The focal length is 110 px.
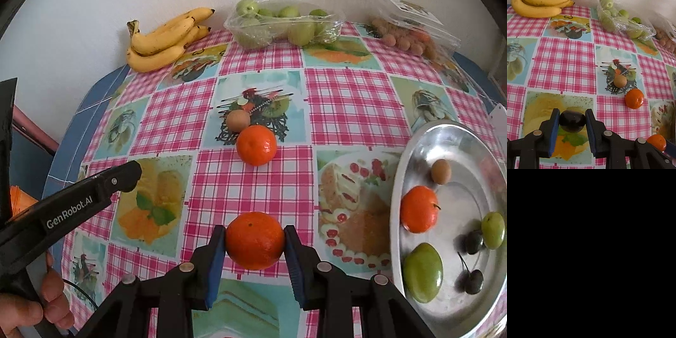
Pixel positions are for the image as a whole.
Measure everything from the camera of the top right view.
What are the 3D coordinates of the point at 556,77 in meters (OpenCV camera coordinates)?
(-0.062, -0.013, 0.195)

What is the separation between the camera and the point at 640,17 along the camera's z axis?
0.337 m

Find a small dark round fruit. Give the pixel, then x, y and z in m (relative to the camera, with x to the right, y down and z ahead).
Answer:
[573, 122], at (-0.017, 0.037, 0.104)

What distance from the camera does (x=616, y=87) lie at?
222 millimetres

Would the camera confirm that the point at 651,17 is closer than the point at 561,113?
No

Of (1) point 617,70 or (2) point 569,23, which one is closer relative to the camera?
(1) point 617,70

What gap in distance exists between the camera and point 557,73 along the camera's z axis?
19.8 centimetres

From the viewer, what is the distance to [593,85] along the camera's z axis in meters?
0.208

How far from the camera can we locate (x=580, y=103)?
187 mm

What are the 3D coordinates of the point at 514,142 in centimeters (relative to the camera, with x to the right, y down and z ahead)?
(-5.4, 4.4, 6.1)

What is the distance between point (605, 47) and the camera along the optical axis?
258mm

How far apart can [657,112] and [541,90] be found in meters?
0.254

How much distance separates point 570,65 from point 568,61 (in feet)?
0.034

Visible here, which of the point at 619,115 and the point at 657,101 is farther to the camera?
the point at 657,101

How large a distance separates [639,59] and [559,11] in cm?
25.3

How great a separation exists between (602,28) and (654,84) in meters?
0.212

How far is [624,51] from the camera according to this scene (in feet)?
0.895

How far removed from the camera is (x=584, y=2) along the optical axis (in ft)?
1.061
